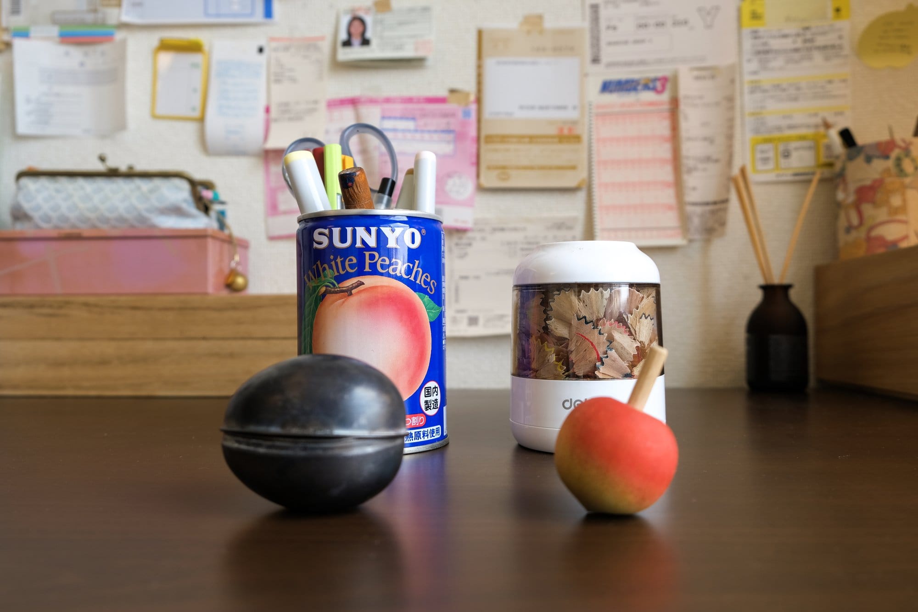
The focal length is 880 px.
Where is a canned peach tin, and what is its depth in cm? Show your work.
Pixel: (379, 303)
Edge pixels: (338, 211), (441, 445)
Span in pixels = √((441 − 338)² + (445 − 211)²) = 256 px
True span ≈ 13.0 cm
Distance from the camera = focal length × true span / span in pixels = 880 × 13.0 / 256 = 44.7 cm
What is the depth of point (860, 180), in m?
0.693
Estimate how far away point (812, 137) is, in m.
0.746
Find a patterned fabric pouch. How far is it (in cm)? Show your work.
Pixel: (109, 200)
Edge pixels: (13, 200), (206, 202)
Span in pixels = √((206 − 13)² + (202 − 200)²) = 193 px
True span ≈ 15.4 cm
Distance from the camera = focal length × true span / span in pixels = 880 × 15.4 / 193 = 70.2 cm
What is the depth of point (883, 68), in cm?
74.1
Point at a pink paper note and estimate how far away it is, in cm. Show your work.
Pixel: (636, 162)
Edge pixels: (630, 79), (640, 244)
Span in pixels = √((640 − 630)² + (244 − 79)²) = 165 px
True span ≈ 14.3 cm
Distance from the camera = focal length × true span / span in pixels = 880 × 14.3 / 165 = 76.3 cm
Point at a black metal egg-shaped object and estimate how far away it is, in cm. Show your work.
Pixel: (315, 432)
Edge pixels: (223, 439), (403, 426)
Span in pixels = √((403 − 223)² + (439 − 426)²) = 180 px
True span ≈ 7.5 cm
Distance from the camera = focal length × true span / span in pixels = 880 × 7.5 / 180 = 36.7 cm
